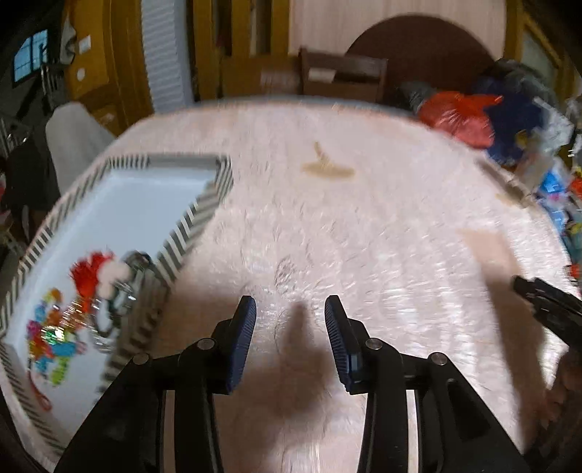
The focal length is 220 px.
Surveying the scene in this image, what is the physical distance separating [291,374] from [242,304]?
0.06 m

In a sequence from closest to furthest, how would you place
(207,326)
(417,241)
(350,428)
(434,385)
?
(434,385)
(350,428)
(207,326)
(417,241)

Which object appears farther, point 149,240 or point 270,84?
point 270,84

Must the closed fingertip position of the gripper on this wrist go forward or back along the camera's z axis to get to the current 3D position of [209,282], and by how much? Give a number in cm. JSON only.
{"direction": "forward", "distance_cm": 3.4}

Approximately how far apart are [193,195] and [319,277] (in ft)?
0.53

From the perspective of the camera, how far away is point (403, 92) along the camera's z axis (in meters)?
0.63

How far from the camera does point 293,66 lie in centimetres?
72.6

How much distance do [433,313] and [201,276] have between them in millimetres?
191

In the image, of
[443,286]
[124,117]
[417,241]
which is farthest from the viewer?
[124,117]

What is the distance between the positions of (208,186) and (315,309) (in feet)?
0.45

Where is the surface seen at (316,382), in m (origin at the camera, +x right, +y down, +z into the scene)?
(0.016, 0.087, 0.121)

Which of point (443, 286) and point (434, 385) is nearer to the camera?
point (434, 385)

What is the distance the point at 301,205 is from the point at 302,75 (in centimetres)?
83.5

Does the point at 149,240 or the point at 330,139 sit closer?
the point at 149,240

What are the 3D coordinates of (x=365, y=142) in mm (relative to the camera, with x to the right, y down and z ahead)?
(125, -173, 338)

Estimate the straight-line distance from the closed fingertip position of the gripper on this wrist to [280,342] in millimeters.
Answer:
32

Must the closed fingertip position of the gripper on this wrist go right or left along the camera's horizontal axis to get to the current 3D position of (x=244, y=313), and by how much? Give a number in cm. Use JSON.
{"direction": "left", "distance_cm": 2.1}

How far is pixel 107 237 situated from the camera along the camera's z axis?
7.32 inches

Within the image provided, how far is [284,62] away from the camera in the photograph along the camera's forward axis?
0.72 metres

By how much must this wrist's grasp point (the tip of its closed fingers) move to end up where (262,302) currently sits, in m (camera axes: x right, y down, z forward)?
(-0.021, 0.007, 0.027)

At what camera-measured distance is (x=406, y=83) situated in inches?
24.48

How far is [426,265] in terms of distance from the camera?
18.1cm

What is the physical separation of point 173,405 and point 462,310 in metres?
0.24

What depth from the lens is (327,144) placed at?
32.3 cm

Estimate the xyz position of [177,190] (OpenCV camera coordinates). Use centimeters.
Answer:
(-13.3, -6.3, 23.3)

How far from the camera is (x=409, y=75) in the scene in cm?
71.0

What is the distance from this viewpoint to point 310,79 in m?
0.73
